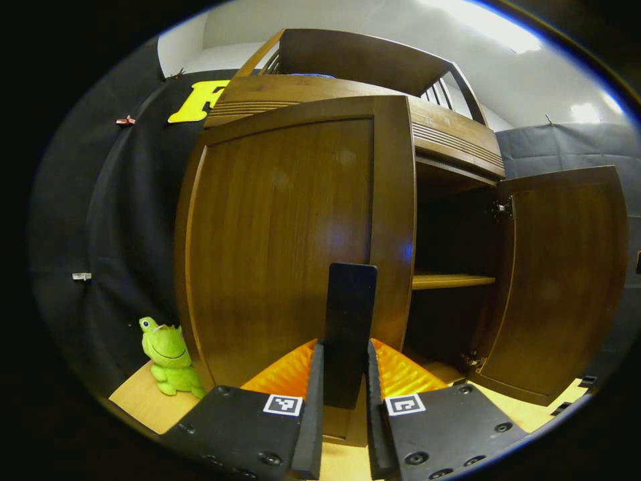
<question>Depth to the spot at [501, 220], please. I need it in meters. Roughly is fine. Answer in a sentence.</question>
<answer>In this image, the depth of the spot at [501, 220] is roughly 0.31 meters.</answer>
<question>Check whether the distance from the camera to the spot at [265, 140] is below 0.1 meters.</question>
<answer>no</answer>
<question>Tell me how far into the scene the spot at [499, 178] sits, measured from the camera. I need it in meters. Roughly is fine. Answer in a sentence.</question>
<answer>The spot at [499, 178] appears at a camera distance of 0.30 meters.</answer>
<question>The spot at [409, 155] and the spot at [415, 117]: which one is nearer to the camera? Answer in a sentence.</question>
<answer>The nearer to the camera, of the spot at [409, 155] and the spot at [415, 117], is the spot at [409, 155].</answer>
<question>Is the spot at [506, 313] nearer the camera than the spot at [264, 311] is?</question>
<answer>no</answer>
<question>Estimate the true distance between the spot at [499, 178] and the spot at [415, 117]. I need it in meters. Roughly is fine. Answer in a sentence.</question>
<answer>In the real scene, the spot at [499, 178] and the spot at [415, 117] are separated by 0.22 meters, point to point.</answer>
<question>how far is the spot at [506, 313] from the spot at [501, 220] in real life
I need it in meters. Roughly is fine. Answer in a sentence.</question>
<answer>From the spot at [501, 220] to the spot at [506, 313] it is 0.21 meters.</answer>
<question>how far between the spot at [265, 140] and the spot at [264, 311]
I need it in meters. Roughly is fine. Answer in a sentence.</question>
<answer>distance from the spot at [265, 140] to the spot at [264, 311] is roughly 0.20 meters</answer>
